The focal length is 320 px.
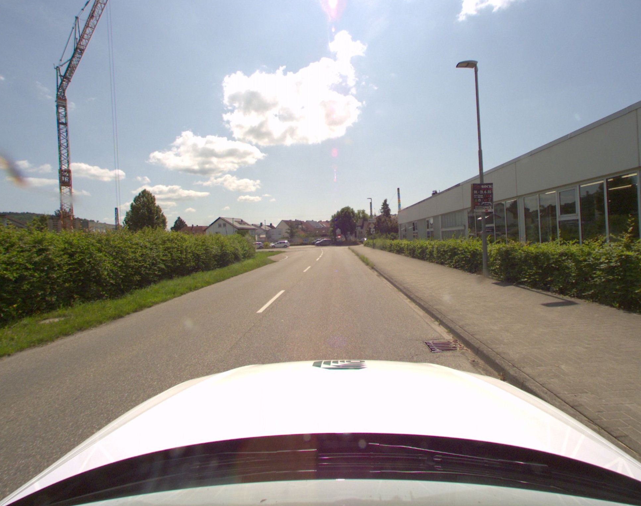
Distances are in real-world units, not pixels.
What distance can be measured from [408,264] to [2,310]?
1410cm

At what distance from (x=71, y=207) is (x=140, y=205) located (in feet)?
30.8

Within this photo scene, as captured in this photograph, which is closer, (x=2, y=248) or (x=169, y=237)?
(x=2, y=248)

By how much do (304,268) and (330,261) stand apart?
4949 millimetres

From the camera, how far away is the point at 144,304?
9.05m

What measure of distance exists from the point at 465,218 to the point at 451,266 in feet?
22.2

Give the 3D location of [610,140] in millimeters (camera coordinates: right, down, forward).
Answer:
(7729, -2965, 8058)

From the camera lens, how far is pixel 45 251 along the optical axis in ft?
27.3

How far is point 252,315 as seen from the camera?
6777mm

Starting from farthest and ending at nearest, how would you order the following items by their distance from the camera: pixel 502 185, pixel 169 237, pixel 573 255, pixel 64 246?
1. pixel 169 237
2. pixel 502 185
3. pixel 64 246
4. pixel 573 255

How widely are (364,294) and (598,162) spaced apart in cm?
745

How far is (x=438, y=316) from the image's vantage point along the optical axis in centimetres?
571

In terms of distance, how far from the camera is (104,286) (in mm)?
10655

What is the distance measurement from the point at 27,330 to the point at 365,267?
13661mm

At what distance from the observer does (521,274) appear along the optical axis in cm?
802

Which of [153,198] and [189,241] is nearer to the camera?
[189,241]

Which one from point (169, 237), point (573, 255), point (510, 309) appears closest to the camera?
point (510, 309)

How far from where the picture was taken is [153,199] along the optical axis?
2213 inches

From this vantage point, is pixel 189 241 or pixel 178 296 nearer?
pixel 178 296

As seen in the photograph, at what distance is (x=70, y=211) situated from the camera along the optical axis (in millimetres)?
51643

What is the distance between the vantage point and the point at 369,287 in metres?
10.2

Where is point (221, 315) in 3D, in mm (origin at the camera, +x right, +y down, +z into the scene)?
(-2122, 1332, 7111)

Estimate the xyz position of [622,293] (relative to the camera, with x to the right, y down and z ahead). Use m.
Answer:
(5.09, 0.67, 5.20)
